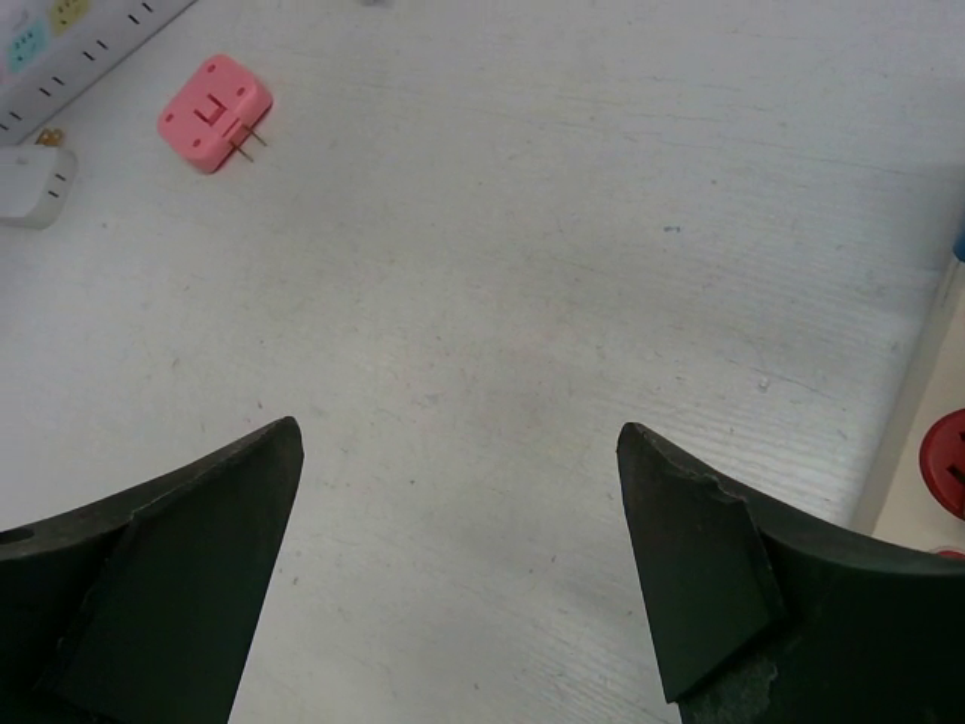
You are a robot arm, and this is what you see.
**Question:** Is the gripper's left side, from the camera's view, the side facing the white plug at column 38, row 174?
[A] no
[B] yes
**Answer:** [B]

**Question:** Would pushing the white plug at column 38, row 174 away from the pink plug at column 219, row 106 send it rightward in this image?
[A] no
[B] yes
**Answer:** [A]

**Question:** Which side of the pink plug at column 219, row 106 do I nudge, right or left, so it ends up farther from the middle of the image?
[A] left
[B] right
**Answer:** [B]

